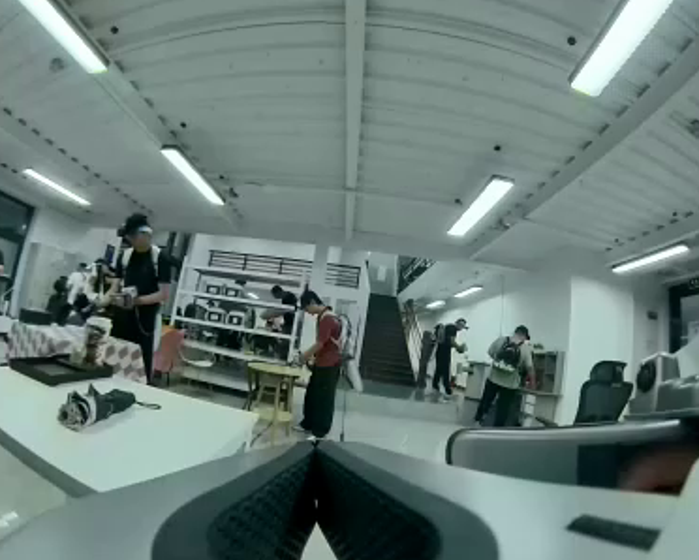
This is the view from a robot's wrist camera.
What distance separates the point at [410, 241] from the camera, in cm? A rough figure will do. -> 461 cm
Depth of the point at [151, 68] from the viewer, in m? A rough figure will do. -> 1.66 m
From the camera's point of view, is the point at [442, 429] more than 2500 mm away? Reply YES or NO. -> YES
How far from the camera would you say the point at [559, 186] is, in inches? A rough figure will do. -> 97 in
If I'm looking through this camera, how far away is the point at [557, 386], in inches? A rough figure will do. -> 137 in
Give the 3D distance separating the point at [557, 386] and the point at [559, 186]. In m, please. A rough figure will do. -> 2.71 m
